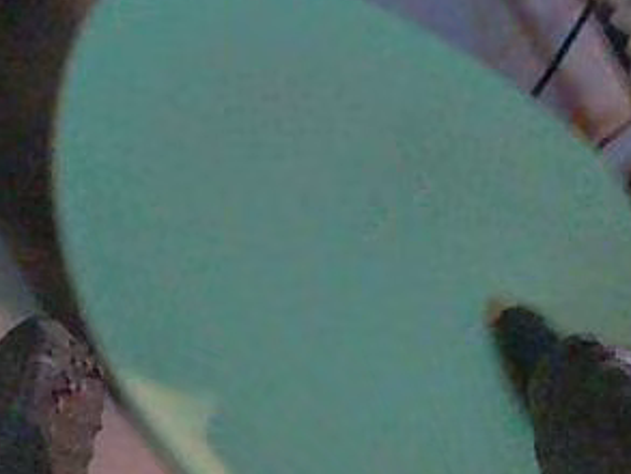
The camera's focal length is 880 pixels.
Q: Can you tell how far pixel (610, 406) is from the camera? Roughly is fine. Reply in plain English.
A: Looking through the camera, pixel (610, 406) is about 9 cm away.
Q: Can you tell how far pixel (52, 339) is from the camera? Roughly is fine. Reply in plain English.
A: Looking through the camera, pixel (52, 339) is about 9 cm away.
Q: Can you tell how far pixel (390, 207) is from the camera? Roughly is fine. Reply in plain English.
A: Looking through the camera, pixel (390, 207) is about 27 cm away.
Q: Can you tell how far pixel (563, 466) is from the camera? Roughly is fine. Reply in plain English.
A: Looking through the camera, pixel (563, 466) is about 10 cm away.
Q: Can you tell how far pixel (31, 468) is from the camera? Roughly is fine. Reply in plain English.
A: Looking through the camera, pixel (31, 468) is about 8 cm away.
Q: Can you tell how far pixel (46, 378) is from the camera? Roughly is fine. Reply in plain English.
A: Looking through the camera, pixel (46, 378) is about 8 cm away.
